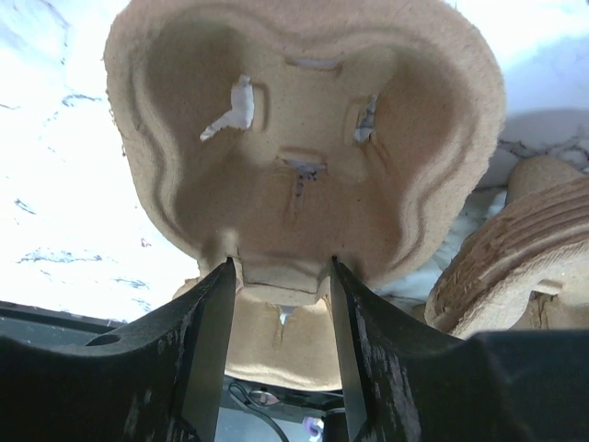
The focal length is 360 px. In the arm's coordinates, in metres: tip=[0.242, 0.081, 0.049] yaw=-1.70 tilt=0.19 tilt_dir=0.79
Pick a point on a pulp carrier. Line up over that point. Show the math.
Pulp carrier: pixel (305, 138)
Where the gripper would land: (282, 270)
Gap right in the picture ≈ 0.005 m
Gap up in the picture ≈ 0.043 m
Picture right, in the arm's axes = (cos(yaw), sin(yaw)) = (cos(-1.70), sin(-1.70)) = (-0.129, -0.992)
Picture up, in the arm's axes = (-sin(yaw), cos(yaw)) = (0.992, -0.129)
Move = gap right · picture right + gap up · picture up = 0.005 · (-0.129, -0.992) + 0.043 · (0.992, -0.129) = (0.042, -0.011) m
Target = tip + move = (0.242, 0.081) + (0.042, -0.011) = (0.284, 0.070) m
Length of the move = √(0.042² + (-0.011)²) = 0.043 m
Lined up before moving (within 0.02 m)? 0.043 ≥ 0.02, so no
